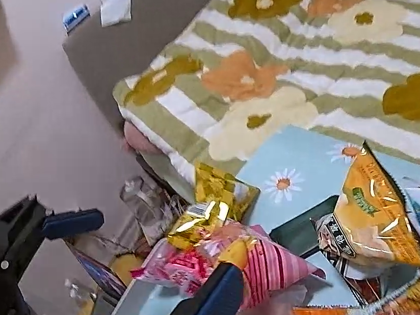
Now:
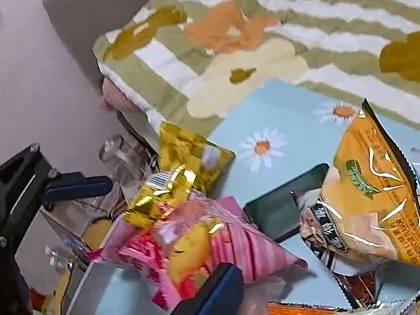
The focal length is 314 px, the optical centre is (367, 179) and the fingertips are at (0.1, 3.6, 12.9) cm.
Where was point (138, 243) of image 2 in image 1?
[183, 258]
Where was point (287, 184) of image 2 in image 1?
[306, 212]
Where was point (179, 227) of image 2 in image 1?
[221, 243]
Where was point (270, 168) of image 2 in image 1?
[291, 201]
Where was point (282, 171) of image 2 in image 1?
[301, 203]
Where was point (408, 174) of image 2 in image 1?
[399, 195]
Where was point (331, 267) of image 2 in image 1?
[344, 273]
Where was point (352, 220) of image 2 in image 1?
[358, 232]
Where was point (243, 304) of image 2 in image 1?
[272, 308]
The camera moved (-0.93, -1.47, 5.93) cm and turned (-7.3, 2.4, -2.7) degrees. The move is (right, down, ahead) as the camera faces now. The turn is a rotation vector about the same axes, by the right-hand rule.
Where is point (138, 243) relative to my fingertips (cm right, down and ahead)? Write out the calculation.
In image 1: (183, 258)
Lens distortion: significant, but it mostly cancels in the depth
With the camera's turn undone = (183, 258) rotated by (7.3, -2.4, 2.7) degrees = (167, 209)
Shift in y = 209 - 243 = -34 px
Pixels from centre = 209 - 179 = 30 px
Depth = (focal length * move down - pixels from centre * move ahead) / shift = (314 * (-1.47) - 30 * 5.93) / (-34) = (-461.58 - 177.9) / (-34) = -639.48 / (-34) = 18.8 cm
Right of the camera ≈ -17.5 cm
Down from the camera ≈ 4.9 cm
Offset = (right, down, depth) - fingertips = (-17.5, 4.9, 18.8) - (0.1, 3.6, 12.9) = (-17.6, 1.3, 5.9) cm
Is that point where the fingertips would close? no
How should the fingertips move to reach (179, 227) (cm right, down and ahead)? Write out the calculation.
In image 1: (221, 243)
Lens distortion: significant, but it mostly cancels in the depth
With the camera's turn undone = (221, 243) rotated by (7.3, -2.4, 2.7) degrees = (205, 196)
Shift in y = 196 - 227 = -31 px
Pixels from centre = 196 - 179 = 17 px
Depth = (focal length * move down - pixels from centre * move ahead) / shift = (314 * (-1.47) - 17 * 5.93) / (-31) = (-461.58 - 100.81) / (-31) = -562.39 / (-31) = 18.1 cm
Right of the camera ≈ -12.6 cm
Down from the camera ≈ 3.2 cm
Offset = (right, down, depth) - fingertips = (-12.6, 3.2, 18.1) - (0.1, 3.6, 12.9) = (-12.7, -0.4, 5.2) cm
Is that point where the fingertips would close? no
